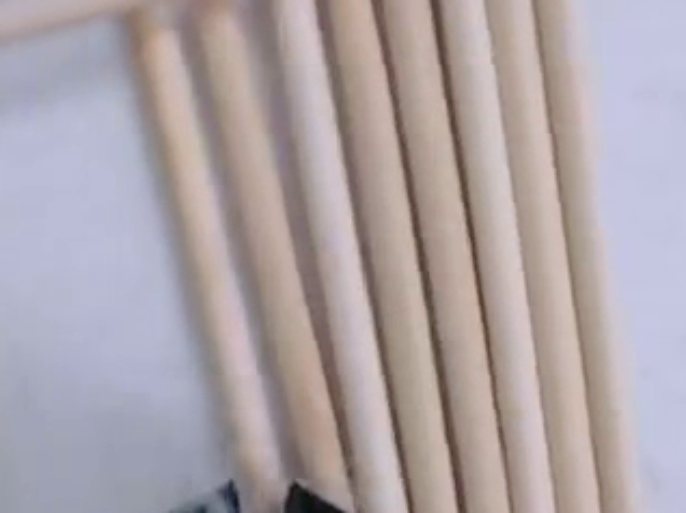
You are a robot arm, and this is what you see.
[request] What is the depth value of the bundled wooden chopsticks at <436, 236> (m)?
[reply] about 0.135 metres
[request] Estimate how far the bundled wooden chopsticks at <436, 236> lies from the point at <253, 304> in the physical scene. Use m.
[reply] about 0.027 metres
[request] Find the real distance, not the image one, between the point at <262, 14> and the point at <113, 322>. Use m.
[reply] about 0.046 metres
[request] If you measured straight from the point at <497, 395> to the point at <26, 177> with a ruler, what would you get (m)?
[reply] about 0.072 metres
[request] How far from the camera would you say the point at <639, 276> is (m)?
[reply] about 0.139 metres
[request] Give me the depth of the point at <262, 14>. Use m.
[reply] about 0.131 metres
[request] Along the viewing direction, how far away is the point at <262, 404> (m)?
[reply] about 0.137 metres
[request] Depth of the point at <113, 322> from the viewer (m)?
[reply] about 0.134 metres
